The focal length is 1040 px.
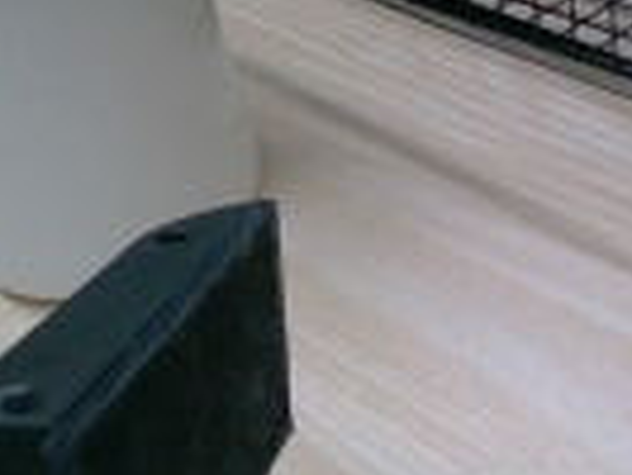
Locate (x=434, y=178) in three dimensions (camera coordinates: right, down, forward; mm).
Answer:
(28, -14, 243)

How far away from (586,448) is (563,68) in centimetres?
12.5

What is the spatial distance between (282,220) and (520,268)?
5.9cm

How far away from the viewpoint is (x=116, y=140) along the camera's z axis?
21.0 centimetres

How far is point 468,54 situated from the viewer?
0.28 meters

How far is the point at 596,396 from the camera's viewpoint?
0.18 m

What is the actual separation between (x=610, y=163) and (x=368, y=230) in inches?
2.27

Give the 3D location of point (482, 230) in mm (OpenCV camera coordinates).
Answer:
(36, -1, 225)

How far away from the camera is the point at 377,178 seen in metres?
0.25

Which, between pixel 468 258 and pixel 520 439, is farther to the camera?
pixel 468 258

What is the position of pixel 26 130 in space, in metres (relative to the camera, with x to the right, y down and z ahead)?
(-0.050, -0.020, 0.204)

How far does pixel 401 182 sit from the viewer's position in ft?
0.80

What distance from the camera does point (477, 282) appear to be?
21.2cm

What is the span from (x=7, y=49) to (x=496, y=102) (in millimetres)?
119

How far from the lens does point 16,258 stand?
22.6 cm

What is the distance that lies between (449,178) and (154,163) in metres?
0.07

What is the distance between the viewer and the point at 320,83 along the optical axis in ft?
0.94

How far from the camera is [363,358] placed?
203 millimetres
